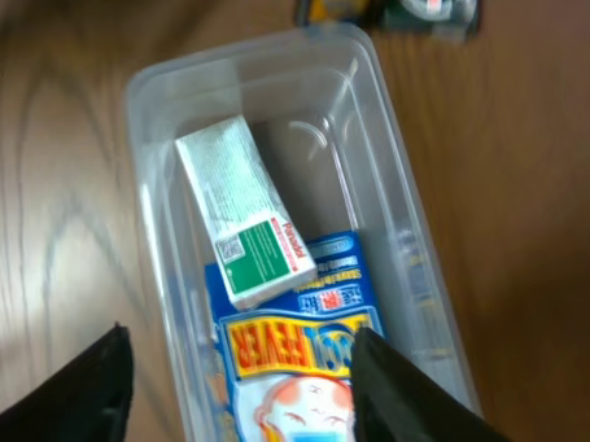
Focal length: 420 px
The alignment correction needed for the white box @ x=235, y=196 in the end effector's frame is 0.2 inches to the left and 1.2 inches down.
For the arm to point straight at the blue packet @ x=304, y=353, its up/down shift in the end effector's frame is 4.6 inches down.
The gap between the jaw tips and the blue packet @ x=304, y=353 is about 7.0 inches.
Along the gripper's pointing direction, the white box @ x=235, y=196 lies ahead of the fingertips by 6.5 inches.
